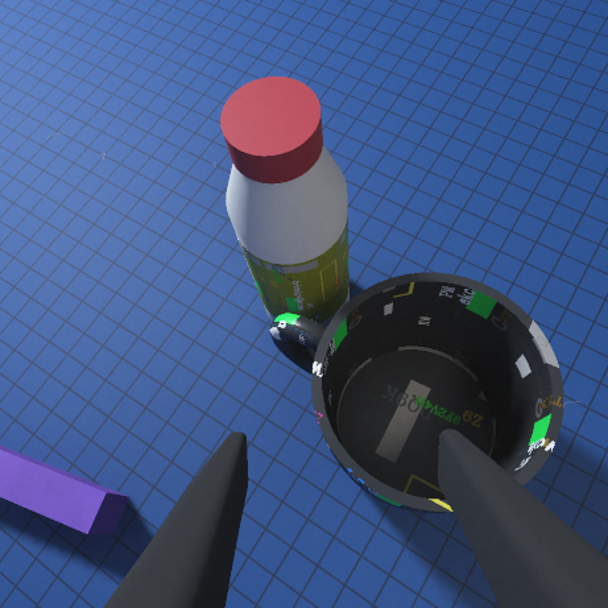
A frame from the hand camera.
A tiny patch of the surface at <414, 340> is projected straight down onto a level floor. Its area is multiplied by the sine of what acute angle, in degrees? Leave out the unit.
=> 5
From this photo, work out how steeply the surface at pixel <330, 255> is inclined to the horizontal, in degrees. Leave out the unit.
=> 90
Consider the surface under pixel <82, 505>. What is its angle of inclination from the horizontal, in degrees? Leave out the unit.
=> 0
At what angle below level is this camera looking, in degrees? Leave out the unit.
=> 66
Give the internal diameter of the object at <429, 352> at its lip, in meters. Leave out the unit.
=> 0.076
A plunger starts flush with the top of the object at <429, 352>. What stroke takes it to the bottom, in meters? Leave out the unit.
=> 0.066
